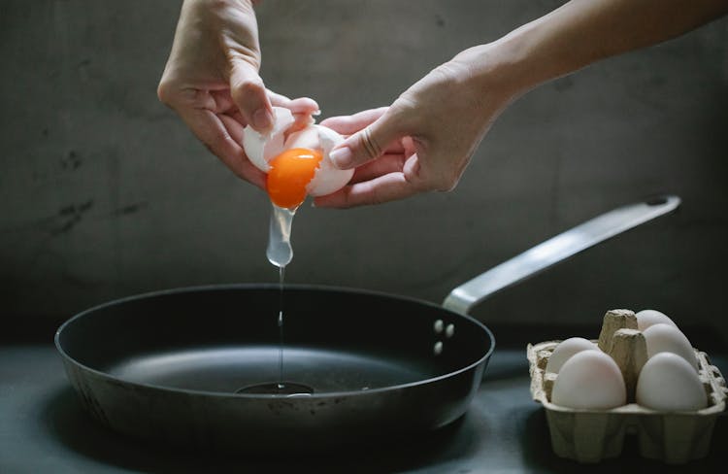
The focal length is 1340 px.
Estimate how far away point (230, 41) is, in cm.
81.3
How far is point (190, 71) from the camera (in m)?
0.824
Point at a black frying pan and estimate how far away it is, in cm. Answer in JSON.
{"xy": [322, 371], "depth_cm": 84.1}
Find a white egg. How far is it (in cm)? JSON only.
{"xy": [297, 140], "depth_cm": 80.5}
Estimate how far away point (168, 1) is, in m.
0.904
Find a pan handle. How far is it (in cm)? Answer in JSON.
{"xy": [557, 252], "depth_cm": 83.3}
